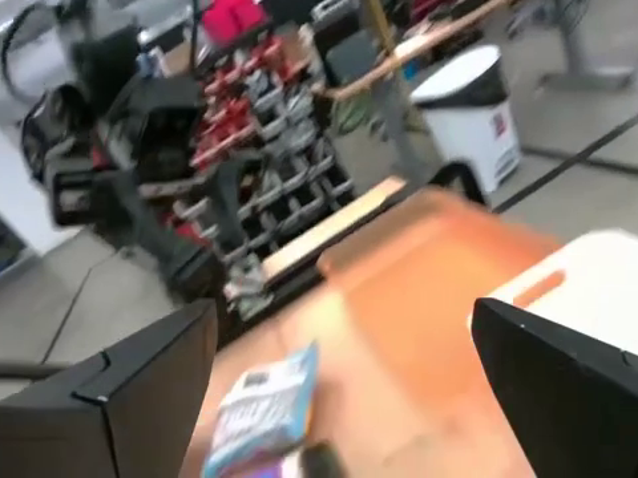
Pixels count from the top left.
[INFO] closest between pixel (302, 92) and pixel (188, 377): Pixel (188, 377).
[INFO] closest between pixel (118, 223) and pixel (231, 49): Pixel (118, 223).
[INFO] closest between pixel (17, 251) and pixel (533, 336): Pixel (533, 336).
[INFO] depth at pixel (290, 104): 7.1 ft.
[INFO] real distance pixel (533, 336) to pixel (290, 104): 7.2 ft.
